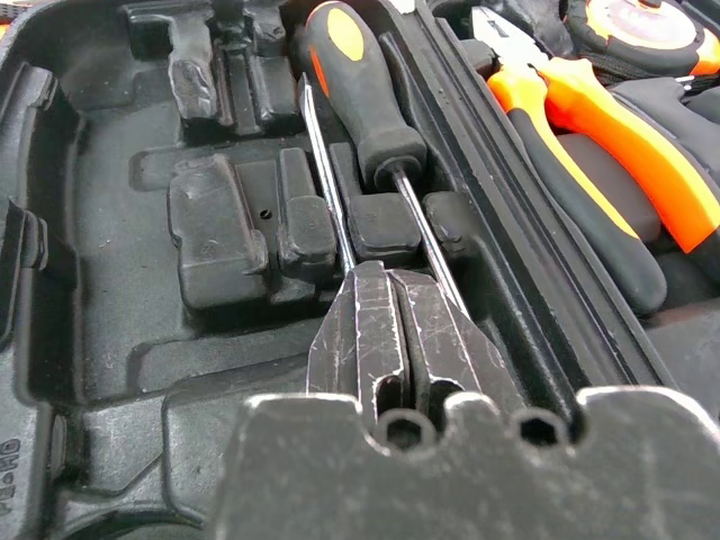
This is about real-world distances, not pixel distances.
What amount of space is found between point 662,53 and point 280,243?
16.9 cm

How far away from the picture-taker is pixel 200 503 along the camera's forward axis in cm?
8.4

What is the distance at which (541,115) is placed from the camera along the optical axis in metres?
0.148

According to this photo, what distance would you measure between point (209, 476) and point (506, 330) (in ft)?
0.244

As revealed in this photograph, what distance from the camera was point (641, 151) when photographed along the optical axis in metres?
0.142

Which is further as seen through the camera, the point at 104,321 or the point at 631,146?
the point at 631,146

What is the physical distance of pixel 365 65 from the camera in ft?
0.491

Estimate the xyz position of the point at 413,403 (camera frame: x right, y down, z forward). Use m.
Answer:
(0.008, 0.019, 0.063)

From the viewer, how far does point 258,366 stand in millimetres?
100

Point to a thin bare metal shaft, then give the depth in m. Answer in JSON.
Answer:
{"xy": [322, 169], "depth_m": 0.134}

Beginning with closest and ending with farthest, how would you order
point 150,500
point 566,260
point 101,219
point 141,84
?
1. point 150,500
2. point 566,260
3. point 101,219
4. point 141,84

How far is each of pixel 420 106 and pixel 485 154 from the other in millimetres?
31

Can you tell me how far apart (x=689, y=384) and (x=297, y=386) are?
0.291 feet

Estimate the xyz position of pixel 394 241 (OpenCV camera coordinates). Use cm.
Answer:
(1.0, -0.7, 11.8)

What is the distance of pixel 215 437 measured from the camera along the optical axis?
0.294ft

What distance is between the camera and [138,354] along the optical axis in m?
0.114

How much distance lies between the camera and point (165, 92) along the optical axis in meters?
0.167
